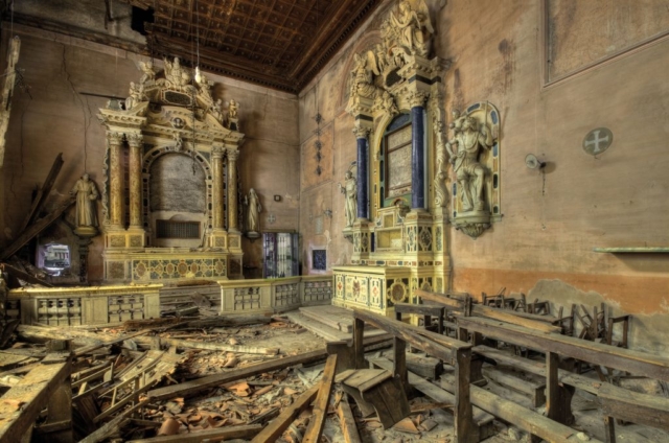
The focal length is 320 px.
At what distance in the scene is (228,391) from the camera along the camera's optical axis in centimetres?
339

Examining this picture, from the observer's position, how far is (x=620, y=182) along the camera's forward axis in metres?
3.74

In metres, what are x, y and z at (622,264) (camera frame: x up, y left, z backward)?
(-0.51, -3.35, -3.71)

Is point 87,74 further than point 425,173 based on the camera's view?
Yes

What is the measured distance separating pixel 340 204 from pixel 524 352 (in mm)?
6940

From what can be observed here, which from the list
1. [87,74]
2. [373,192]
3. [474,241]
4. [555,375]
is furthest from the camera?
[87,74]

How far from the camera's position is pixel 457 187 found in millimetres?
5770

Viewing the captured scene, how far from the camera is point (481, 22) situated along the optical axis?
5.63 m

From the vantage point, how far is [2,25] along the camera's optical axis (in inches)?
353

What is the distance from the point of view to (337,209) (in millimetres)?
10211

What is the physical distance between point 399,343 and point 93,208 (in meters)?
10.5

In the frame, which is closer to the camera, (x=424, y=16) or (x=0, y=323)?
(x=0, y=323)

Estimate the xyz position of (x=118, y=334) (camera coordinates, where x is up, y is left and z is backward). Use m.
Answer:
(-1.75, 3.32, -4.91)

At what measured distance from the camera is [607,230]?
3.85 meters

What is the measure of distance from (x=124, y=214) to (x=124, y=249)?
3.79 ft

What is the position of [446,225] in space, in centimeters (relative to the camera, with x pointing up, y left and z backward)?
(-7, -219, -622)

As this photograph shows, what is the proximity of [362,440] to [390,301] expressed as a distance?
3.66m

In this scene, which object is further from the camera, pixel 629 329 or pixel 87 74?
pixel 87 74

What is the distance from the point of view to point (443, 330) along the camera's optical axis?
13.6ft

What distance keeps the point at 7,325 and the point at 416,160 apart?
7.37 m

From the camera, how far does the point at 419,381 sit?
3.13m

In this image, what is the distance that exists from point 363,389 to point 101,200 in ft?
35.2

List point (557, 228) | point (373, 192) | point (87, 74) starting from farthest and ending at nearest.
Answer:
point (87, 74) → point (373, 192) → point (557, 228)
